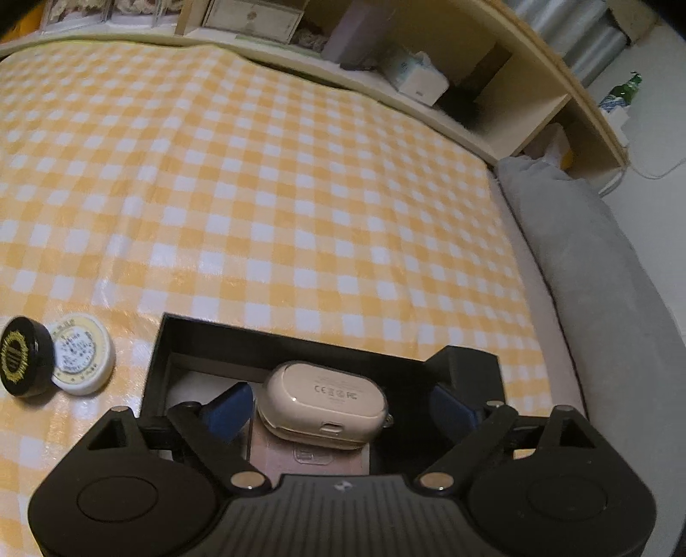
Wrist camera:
### the depth at pixel (x=199, y=55)?
(A) 15.5cm (B) 60.3cm (C) 30.5cm (D) 119.0cm
C

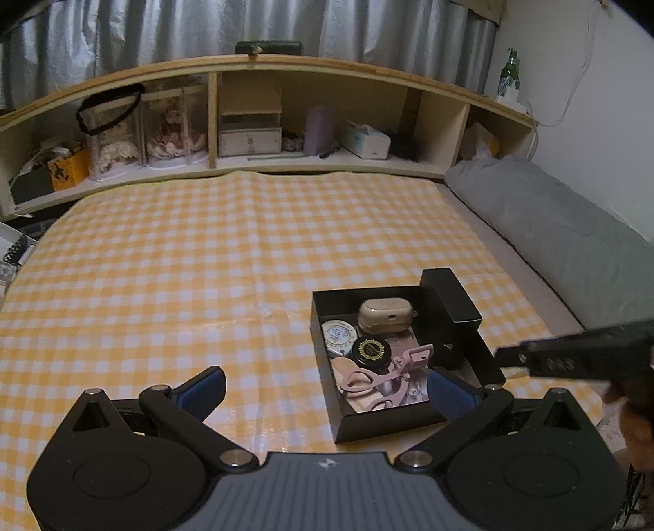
### the depth at pixel (x=482, y=425)?
(A) 7.1cm (B) 13.7cm
A

